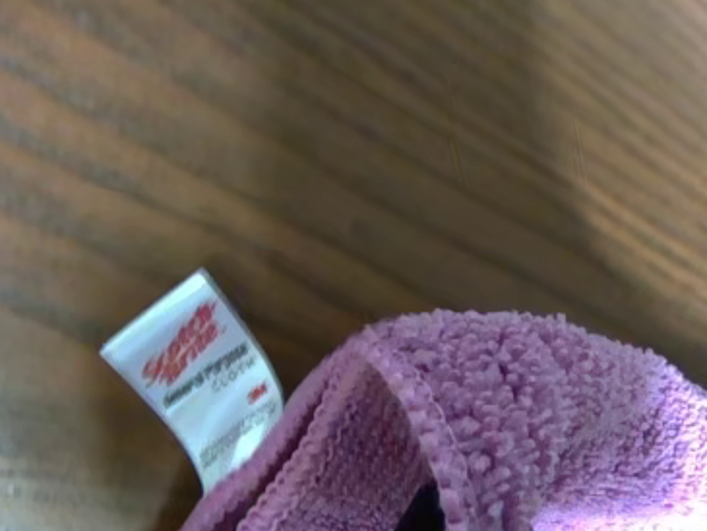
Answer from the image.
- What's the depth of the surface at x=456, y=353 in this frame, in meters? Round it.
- I'd say 0.09m.
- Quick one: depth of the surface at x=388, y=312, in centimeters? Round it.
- 14cm, roughly.
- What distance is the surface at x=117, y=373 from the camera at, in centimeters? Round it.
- About 12cm from the camera.
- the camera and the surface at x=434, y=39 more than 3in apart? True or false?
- True
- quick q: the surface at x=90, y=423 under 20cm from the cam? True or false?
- True
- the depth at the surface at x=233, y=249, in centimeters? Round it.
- The surface at x=233, y=249 sits about 13cm away.
